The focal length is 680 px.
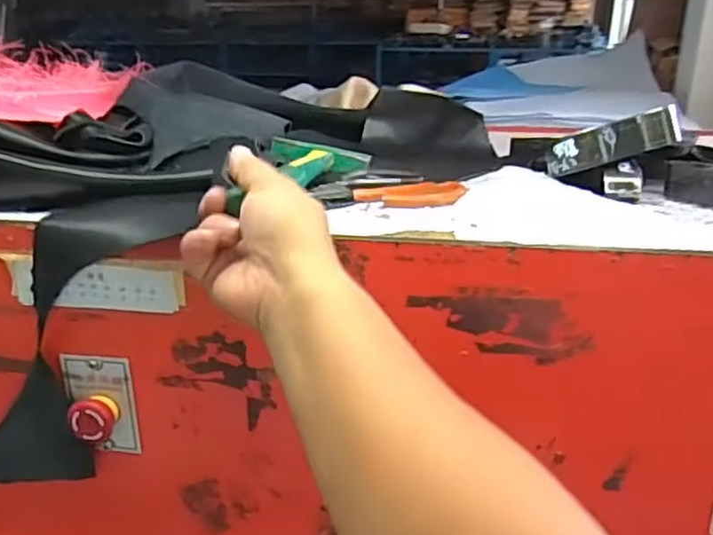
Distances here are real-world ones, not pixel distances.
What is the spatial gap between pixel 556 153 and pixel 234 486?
401 millimetres

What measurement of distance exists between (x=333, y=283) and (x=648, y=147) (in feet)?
1.218

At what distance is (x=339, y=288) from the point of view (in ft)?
1.140

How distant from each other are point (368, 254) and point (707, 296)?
0.229m

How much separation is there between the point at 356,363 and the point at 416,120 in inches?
21.42

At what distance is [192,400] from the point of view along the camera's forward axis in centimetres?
55.5

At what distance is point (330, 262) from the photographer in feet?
1.187

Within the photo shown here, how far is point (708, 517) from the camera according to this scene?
0.515 metres

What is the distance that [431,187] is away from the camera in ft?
1.983

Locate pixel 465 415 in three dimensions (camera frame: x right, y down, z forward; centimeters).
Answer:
(4.6, 6.3, 29.1)

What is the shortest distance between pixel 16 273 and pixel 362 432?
367 millimetres

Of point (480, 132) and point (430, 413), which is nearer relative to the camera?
point (430, 413)

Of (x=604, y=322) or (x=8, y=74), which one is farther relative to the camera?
(x=8, y=74)

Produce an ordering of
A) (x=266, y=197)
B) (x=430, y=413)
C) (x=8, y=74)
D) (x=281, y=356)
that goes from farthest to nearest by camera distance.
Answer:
1. (x=8, y=74)
2. (x=266, y=197)
3. (x=281, y=356)
4. (x=430, y=413)

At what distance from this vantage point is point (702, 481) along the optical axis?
0.507 meters

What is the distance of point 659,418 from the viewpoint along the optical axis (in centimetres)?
49.7

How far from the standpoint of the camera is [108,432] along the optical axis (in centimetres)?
55.0

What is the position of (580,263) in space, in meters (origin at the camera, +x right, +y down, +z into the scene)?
(0.151, -0.003, 0.466)

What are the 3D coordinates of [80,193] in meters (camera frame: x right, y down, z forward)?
(-0.224, -0.060, 0.550)

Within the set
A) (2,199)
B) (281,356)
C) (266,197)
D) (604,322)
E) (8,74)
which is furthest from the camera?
(8,74)

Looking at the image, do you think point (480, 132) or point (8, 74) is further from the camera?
point (480, 132)

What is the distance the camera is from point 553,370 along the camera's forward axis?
494mm

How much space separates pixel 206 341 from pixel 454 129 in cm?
41.2
